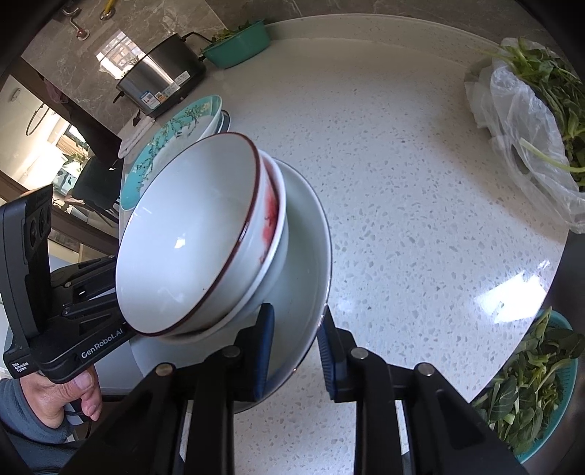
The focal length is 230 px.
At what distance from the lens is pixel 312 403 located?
13.2 centimetres

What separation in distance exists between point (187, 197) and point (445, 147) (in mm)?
221

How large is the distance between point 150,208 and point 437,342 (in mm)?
221

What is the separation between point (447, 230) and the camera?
0.134 metres

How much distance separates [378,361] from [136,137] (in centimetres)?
78.4

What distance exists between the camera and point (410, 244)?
0.468ft

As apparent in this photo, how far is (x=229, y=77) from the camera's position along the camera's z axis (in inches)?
14.54

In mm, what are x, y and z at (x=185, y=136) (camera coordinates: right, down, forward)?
(-171, -190, 297)

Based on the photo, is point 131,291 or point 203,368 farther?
point 131,291

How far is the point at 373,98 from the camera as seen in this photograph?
19.7 cm

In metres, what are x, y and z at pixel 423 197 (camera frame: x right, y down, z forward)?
(0.101, -0.043, 0.148)

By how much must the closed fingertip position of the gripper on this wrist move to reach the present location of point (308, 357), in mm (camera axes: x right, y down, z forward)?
(11, 35, 14)

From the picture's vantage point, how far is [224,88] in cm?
34.7

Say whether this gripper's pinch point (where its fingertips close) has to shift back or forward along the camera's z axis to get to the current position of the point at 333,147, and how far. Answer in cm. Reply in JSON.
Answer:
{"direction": "forward", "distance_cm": 6.4}

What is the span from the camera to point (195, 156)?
0.428 ft

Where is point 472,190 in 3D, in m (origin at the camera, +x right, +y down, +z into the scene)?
(0.145, -0.051, 0.131)

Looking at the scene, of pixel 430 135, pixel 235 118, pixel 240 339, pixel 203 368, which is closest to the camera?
pixel 203 368

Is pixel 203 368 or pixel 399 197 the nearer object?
pixel 203 368

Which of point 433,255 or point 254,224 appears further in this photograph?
point 433,255

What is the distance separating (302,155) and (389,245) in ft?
0.396

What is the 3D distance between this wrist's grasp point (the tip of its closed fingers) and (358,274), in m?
0.055

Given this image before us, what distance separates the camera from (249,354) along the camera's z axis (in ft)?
0.259

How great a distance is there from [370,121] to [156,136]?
1.167 feet

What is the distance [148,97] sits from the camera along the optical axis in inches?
16.26

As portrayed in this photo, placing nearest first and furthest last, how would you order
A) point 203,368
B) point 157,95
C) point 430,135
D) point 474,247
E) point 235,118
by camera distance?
point 203,368 → point 474,247 → point 430,135 → point 235,118 → point 157,95

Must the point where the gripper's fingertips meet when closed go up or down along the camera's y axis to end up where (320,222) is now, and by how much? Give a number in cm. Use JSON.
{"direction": "up", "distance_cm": 5.3}

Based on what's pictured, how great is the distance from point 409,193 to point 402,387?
141 millimetres
